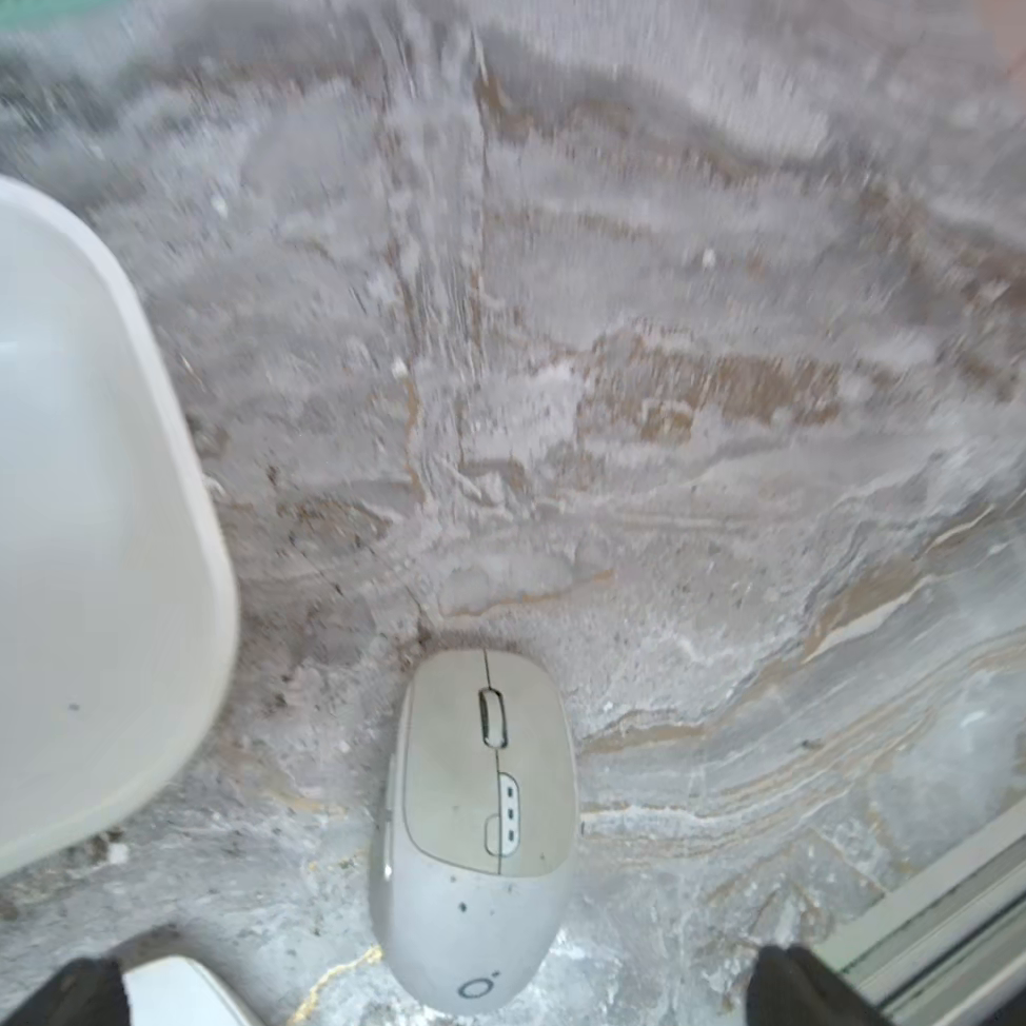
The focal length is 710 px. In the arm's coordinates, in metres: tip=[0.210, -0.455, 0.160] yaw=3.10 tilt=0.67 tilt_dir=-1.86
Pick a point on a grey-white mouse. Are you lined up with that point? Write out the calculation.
Grey-white mouse: at (472, 874)
Spot straight below the gripper: (352, 816)
Offset right in the picture ≈ 0.033 m
Offset up in the picture ≈ -0.012 m
Picture right, in the arm's axes = (cos(yaw), sin(yaw)) = (cos(3.10), sin(3.10)) = (-0.999, 0.042)
Picture up, in the arm's axes = (-sin(yaw), cos(yaw)) = (-0.042, -0.999)
Move = offset right × picture right + offset up × picture up = 0.033 × (-0.999, 0.042) + (-0.012) × (-0.042, -0.999) = (-0.032, 0.013) m
Goal = tip + move = (0.210, -0.455) + (-0.032, 0.013) = (0.178, -0.442) m
Distance to move = √((-0.032)² + 0.013²) = 0.035 m
Lined up (within 0.02 m)? 0.035 ≥ 0.02, so no
